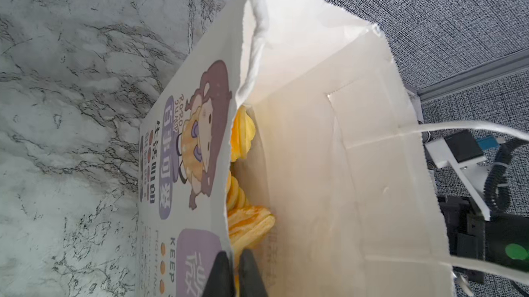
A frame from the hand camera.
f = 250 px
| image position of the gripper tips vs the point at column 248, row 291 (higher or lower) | higher |
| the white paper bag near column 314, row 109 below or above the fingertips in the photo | above |
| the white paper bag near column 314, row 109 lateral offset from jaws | right: 7.1cm |
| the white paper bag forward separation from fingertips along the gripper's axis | 12.5cm |
